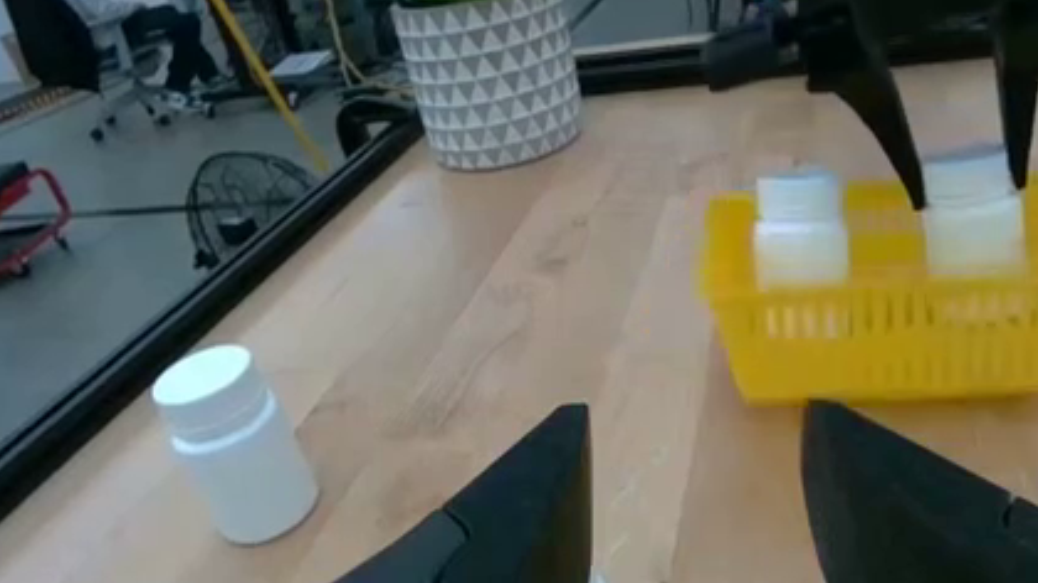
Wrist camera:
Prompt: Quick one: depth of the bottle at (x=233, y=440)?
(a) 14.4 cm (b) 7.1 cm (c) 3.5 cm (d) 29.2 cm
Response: d

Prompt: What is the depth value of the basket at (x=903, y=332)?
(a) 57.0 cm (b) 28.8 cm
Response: b

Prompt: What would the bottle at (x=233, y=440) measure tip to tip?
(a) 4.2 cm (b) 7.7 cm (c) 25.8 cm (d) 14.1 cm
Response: b

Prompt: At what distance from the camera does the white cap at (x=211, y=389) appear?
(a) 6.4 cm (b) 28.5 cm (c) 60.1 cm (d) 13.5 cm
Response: b

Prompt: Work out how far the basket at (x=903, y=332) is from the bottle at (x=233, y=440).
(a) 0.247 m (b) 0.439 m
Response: a

